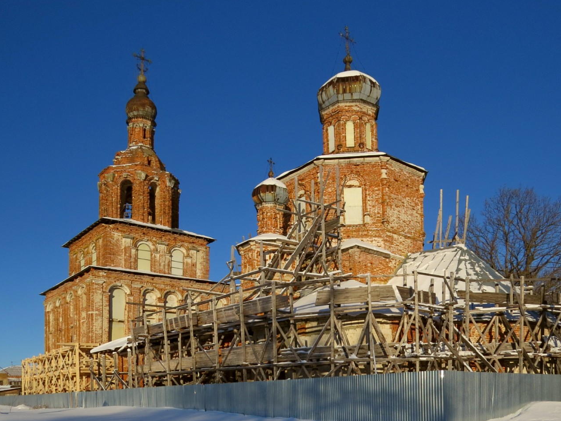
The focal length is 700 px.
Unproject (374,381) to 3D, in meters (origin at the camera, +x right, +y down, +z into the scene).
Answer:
(1.67, 3.03, 12.51)

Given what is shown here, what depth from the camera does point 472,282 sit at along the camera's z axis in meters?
20.0

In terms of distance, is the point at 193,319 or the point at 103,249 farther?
the point at 103,249

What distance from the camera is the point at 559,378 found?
52.3 feet

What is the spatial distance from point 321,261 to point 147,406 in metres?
6.62

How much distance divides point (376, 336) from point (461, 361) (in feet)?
6.85

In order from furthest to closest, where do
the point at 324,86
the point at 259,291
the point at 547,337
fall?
the point at 324,86, the point at 259,291, the point at 547,337

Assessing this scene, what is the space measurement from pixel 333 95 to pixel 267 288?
28.8 ft

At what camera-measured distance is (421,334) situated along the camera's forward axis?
18.2m

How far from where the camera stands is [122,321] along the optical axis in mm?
28538

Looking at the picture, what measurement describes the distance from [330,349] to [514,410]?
4.51 m

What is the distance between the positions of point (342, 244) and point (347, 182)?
2.80 m

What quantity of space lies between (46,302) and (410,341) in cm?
2073

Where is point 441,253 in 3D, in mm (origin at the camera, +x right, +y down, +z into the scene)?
(5147, 1363, 22512)

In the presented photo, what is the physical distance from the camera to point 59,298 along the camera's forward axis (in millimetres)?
31320

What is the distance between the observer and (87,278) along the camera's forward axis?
28289mm

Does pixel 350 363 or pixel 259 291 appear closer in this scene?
pixel 350 363

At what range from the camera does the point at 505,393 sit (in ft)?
44.4

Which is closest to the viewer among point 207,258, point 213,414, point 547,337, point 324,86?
point 213,414

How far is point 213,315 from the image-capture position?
64.1 feet

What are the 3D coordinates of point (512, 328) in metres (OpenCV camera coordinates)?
(5.89, 3.00, 17.86)

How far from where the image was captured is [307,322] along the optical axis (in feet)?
61.1

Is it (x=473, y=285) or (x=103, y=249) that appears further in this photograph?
(x=103, y=249)
